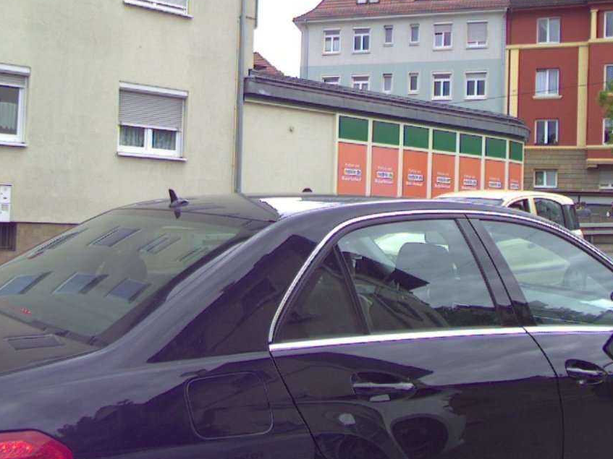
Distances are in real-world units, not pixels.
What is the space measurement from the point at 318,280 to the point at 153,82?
11.3 metres

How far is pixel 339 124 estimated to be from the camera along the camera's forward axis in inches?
700

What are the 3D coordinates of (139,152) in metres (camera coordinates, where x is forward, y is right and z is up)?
(13.89, -3.33, 1.48)

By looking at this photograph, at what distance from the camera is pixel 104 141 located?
13.4 m

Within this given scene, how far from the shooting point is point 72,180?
1297 centimetres

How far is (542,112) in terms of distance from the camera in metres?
50.9

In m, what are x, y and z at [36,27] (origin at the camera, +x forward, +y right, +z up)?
(12.29, -4.92, 3.57)

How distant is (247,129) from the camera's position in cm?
1585

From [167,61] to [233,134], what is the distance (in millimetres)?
2236

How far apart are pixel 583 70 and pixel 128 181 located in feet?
141

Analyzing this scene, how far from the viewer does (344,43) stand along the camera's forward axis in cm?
5303

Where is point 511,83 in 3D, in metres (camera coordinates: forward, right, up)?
(51.03, 13.55, 9.58)

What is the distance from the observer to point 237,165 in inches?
618

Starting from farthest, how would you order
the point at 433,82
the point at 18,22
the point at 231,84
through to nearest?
the point at 433,82 → the point at 231,84 → the point at 18,22

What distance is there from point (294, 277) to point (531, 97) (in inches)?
1977

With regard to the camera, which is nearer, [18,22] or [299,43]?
[18,22]

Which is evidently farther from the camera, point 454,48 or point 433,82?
point 433,82

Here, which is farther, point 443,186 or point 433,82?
point 433,82

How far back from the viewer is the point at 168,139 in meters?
14.7

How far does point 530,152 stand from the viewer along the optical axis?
5091cm

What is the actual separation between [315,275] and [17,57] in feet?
33.9

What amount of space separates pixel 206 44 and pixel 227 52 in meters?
0.57

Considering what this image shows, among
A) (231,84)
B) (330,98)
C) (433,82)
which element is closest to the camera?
(231,84)
